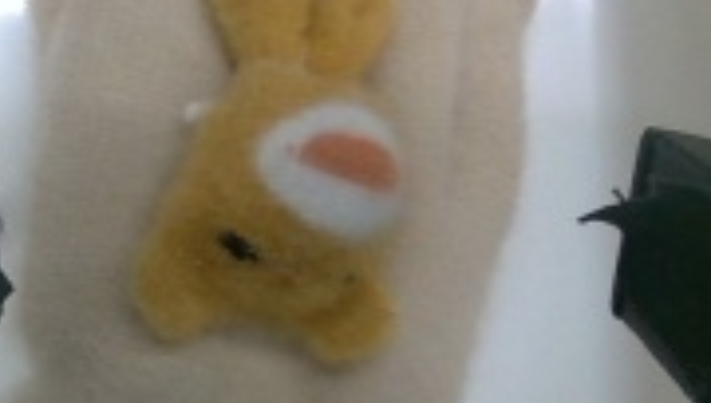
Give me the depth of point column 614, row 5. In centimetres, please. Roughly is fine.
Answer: roughly 21 cm
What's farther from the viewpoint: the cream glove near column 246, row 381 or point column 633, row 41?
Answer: point column 633, row 41
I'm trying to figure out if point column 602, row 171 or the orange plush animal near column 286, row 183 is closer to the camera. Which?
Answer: the orange plush animal near column 286, row 183
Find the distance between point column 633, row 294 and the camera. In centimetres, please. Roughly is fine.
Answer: roughly 10 cm
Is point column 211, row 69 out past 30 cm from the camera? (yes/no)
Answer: no
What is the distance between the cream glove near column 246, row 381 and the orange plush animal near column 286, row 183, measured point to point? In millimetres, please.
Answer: roughly 32 mm
